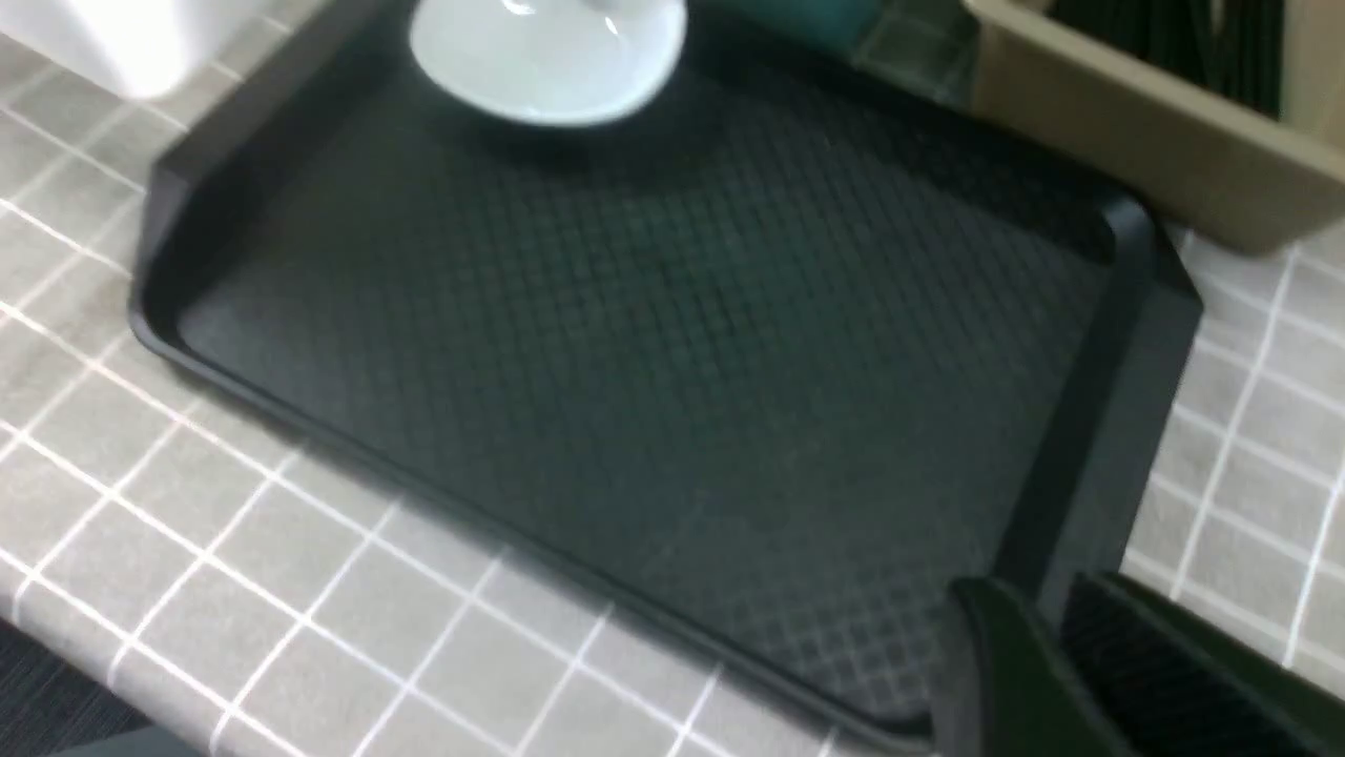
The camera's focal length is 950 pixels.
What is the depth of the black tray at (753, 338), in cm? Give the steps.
Actual size ≈ 42.9 cm
Edge pixels: (245, 83), (1129, 530)
Apparent size = √((1129 − 245)² + (530 − 83)²) = 991 px
Depth = focal length × actual size / apparent size = 950 × 42.9 / 991 = 41.1 cm
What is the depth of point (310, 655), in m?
0.354
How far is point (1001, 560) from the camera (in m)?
0.380
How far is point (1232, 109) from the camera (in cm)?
39.9
